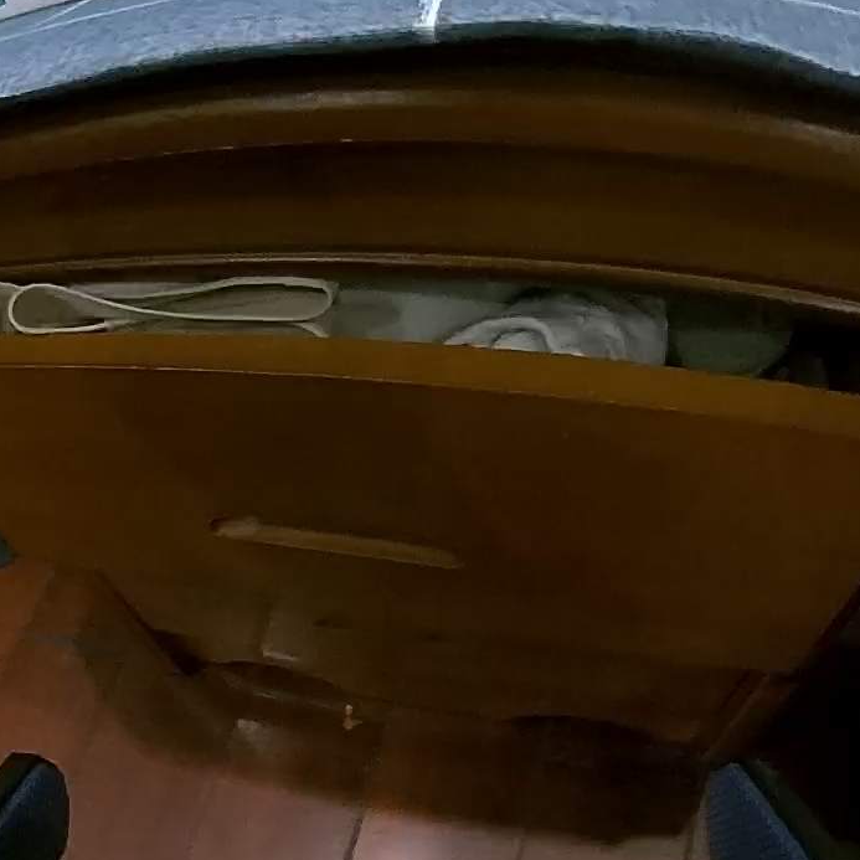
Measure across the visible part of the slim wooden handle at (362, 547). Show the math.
True size ≈ 9.5 cm
Edge pixels: (211, 523), (460, 563)
Apparent size = √((460 - 211)² + (563 - 523)²) = 252 px
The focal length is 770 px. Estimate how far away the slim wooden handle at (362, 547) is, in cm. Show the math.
Depth = focal length · true size / apparent size = 770 · 9.5 / 252 = 29.0 cm
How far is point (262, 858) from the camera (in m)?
0.484
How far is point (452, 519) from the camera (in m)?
0.241
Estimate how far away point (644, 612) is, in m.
0.266
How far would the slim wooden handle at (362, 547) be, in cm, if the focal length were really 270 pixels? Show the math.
Depth = focal length · true size / apparent size = 270 · 9.5 / 252 = 10.2 cm
